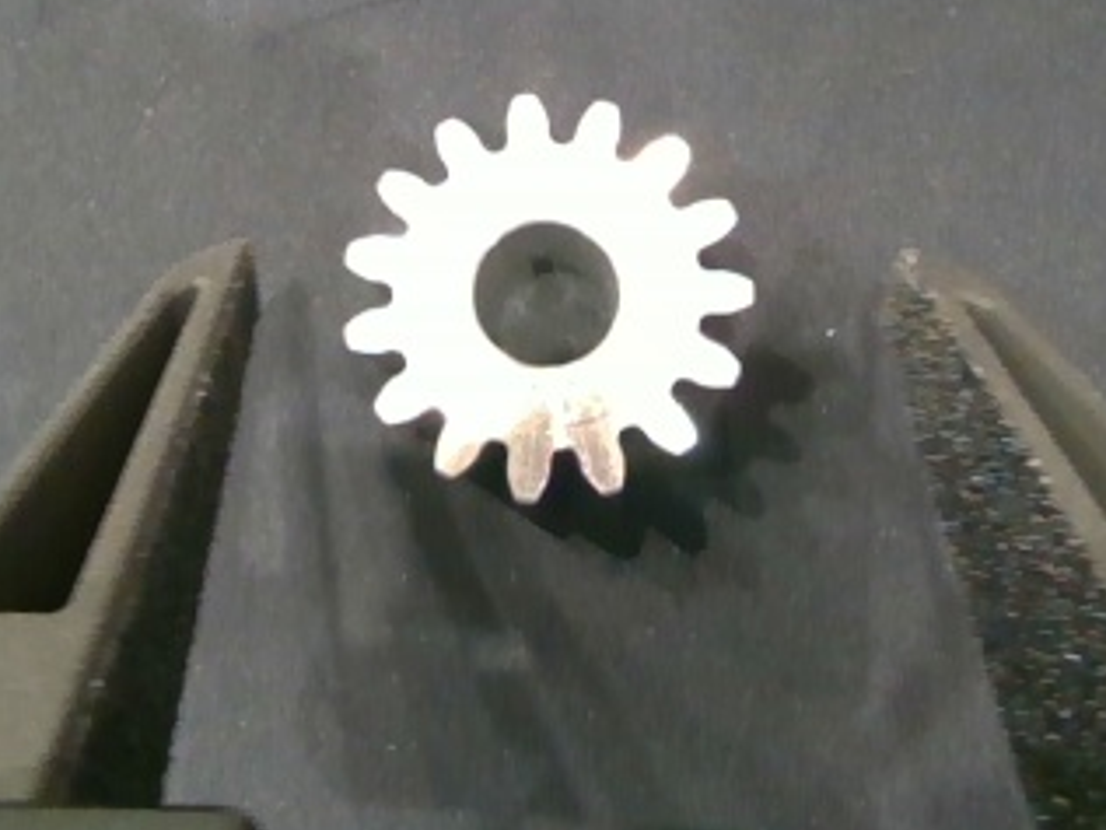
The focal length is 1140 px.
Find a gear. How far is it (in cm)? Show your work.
Pixel: (565, 190)
Edge pixels: (381, 305), (752, 290)
Apparent size = sqrt((752 - 381)**2 + (305 - 290)**2) = 371 px
Real size ~ 3.8 cm
Distance from the camera = focal length * real size / apparent size = 1140 * 3.8 / 371 = 11.7 cm
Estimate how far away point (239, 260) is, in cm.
11.8
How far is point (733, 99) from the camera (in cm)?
14.5
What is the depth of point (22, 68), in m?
0.148
